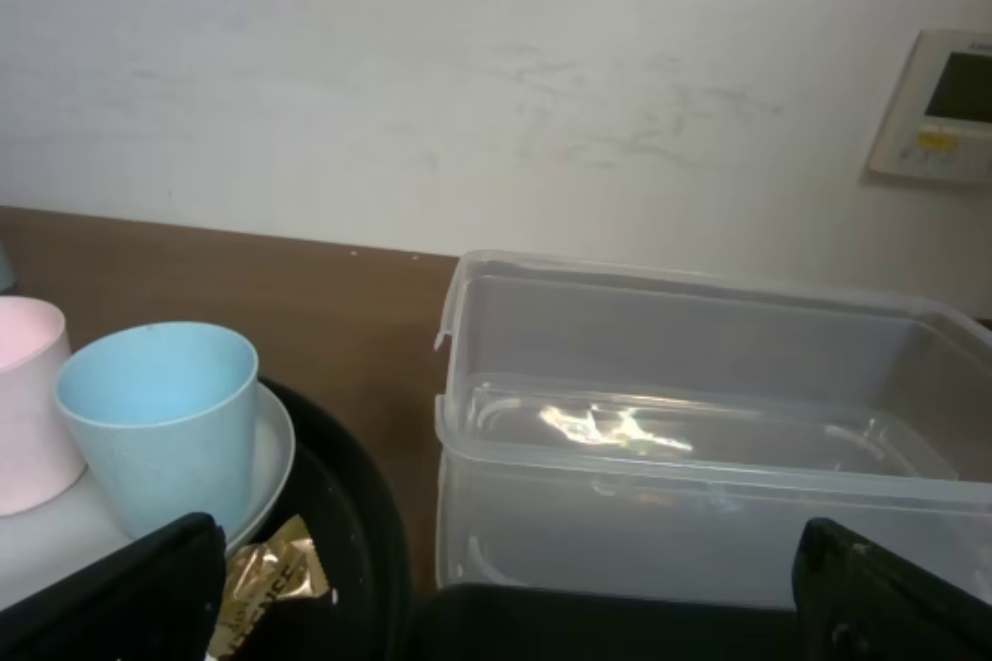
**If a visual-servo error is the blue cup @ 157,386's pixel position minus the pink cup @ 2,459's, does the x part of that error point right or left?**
Right.

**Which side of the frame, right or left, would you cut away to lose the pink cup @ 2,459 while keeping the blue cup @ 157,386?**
Left.

